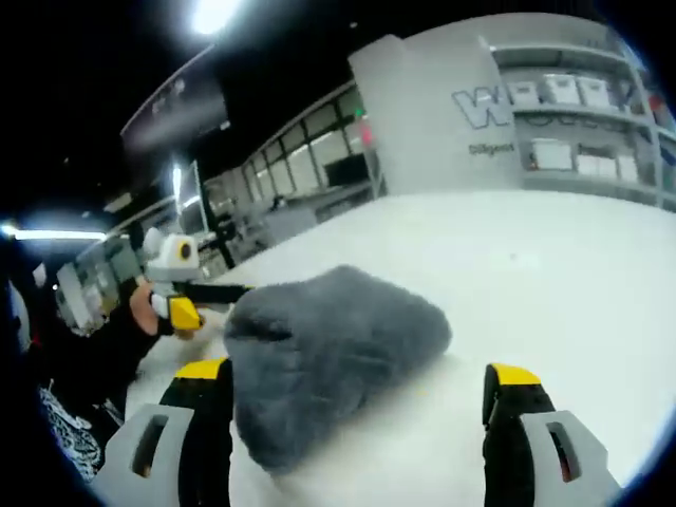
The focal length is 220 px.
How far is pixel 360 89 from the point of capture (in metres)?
2.206

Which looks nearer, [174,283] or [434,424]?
[434,424]

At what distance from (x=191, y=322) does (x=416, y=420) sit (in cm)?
22.3

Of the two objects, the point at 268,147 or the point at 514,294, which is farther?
the point at 268,147

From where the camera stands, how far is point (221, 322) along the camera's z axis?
0.348 meters

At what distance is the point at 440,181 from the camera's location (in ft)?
7.738

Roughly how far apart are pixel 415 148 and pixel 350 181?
4.786ft

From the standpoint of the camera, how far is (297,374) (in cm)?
13.6

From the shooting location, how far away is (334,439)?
0.133 metres

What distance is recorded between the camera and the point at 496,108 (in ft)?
5.042

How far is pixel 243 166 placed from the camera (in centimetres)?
552.4

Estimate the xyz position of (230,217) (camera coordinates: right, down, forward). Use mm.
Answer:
(-2808, -1064, 4493)

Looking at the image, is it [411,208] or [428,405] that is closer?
[428,405]

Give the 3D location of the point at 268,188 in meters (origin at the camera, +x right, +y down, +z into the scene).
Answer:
(-2.261, -2.007, 5.440)

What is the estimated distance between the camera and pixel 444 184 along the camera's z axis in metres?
2.356

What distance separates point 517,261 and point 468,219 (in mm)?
253

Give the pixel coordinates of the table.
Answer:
(549,275)

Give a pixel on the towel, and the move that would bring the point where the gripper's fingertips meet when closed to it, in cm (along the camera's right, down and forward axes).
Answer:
(327, 342), offset (-2.9, 0.0, 2.0)

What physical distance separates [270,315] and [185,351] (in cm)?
26.8
